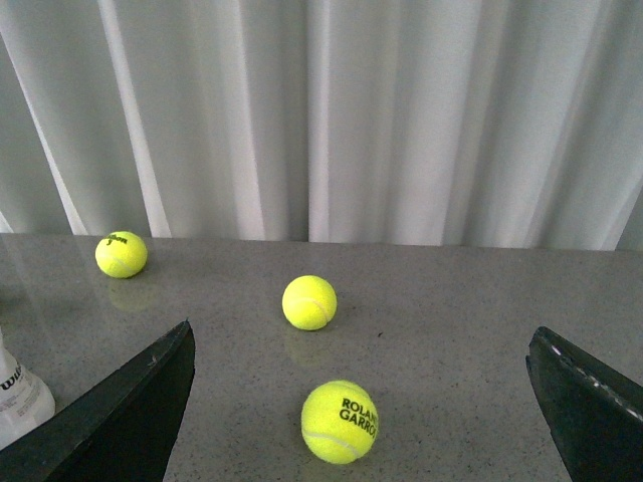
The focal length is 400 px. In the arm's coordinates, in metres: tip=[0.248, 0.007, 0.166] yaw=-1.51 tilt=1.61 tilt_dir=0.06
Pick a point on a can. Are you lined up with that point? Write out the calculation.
Can: at (18, 397)
Where the gripper would land if it went straight down: below the picture
Error right in the picture ~ -0.286 m
Error up in the picture ~ 0.172 m
Picture right, in the arm's axes = (cos(yaw), sin(yaw)) = (cos(-1.51), sin(-1.51)) = (0.061, -0.998)
Picture up, in the arm's axes = (-sin(yaw), cos(yaw)) = (0.998, 0.061)
Move = error right * picture right + error up * picture up = -0.286 * (0.061, -0.998) + 0.172 * (0.998, 0.061) = (0.154, 0.296) m
Goal = tip + move = (0.248, 0.007) + (0.154, 0.296) = (0.402, 0.303) m
Distance to move = sqrt(0.154**2 + 0.296**2) = 0.334 m
Lined up (within 0.02 m)? 0.334 >= 0.02, so no
